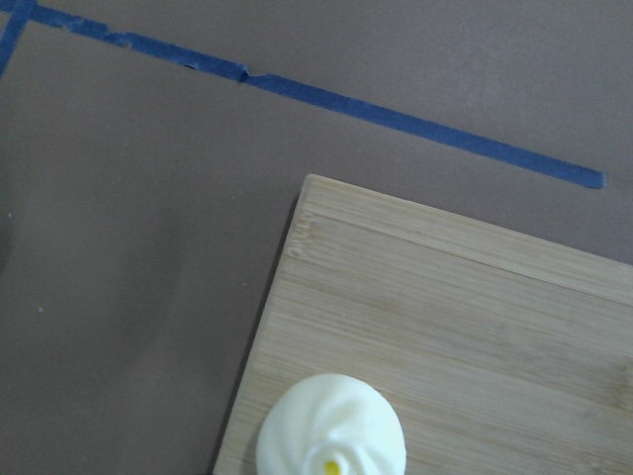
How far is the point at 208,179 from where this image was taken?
9.23 inches

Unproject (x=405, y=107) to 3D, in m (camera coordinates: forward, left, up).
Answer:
(0.244, -0.047, 0.069)

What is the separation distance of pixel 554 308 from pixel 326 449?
0.12 meters

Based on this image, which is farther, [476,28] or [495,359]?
[476,28]

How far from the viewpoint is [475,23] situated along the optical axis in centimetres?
25.4

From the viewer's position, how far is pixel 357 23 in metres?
0.25

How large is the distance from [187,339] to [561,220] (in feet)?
0.65

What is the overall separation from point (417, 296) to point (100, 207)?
16.3 cm

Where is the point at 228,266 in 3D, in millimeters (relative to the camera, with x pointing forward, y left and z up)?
(227, 44, -15)

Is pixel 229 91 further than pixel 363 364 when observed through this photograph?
Yes

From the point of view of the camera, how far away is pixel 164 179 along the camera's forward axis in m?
0.23

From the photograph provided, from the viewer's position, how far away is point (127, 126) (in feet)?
0.78

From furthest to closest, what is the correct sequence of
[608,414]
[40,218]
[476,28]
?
[476,28], [40,218], [608,414]

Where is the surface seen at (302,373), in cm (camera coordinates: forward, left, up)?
(20.3, 0.7, -6.1)

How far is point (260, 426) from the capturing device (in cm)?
19.8

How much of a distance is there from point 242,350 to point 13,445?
113mm

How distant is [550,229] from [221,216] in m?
0.17

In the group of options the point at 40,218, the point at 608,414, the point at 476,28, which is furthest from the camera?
the point at 476,28

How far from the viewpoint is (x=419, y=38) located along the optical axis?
251 mm

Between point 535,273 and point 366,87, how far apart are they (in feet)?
0.42

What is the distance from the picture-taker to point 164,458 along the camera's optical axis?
0.691 feet

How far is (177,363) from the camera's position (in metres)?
0.22
